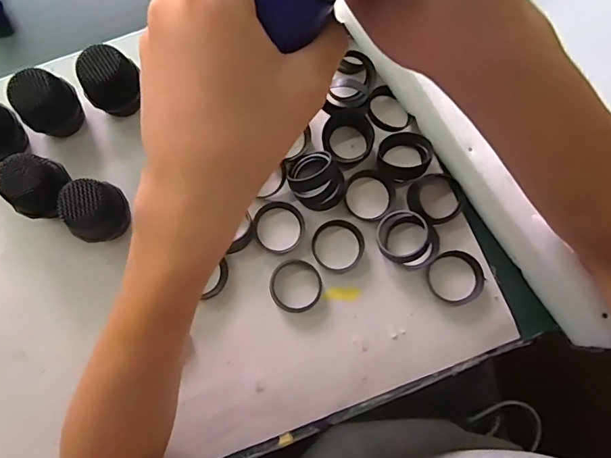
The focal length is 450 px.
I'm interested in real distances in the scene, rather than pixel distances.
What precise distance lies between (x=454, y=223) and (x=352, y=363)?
5.84 inches

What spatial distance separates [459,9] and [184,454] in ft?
1.153

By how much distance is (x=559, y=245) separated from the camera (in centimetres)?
34.3

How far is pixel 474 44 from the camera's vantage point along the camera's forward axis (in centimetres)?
19.4

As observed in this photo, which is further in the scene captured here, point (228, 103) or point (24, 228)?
point (24, 228)

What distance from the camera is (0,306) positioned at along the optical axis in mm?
359

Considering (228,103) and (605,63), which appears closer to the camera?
(228,103)

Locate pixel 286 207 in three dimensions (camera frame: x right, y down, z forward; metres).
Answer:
(-0.016, -0.018, 0.386)

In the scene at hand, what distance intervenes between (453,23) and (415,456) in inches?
16.78

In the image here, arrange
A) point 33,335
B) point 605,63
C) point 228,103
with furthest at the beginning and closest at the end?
point 605,63, point 33,335, point 228,103

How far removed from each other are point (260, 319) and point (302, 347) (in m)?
0.041

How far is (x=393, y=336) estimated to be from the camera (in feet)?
1.242

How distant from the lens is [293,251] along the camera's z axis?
384mm

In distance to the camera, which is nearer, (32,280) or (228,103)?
(228,103)

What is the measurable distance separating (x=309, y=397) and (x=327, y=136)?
219 mm

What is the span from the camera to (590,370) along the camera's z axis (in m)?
0.502

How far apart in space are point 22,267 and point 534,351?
21.87 inches

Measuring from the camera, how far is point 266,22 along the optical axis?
179 millimetres

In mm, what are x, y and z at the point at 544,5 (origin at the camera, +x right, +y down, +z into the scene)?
(224, -210, 439)

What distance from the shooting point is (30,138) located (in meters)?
0.386

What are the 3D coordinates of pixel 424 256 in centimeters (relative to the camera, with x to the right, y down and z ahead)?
(10.0, 2.3, 38.9)

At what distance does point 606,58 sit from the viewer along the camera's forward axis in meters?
0.429

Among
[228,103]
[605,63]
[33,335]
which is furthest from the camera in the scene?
[605,63]
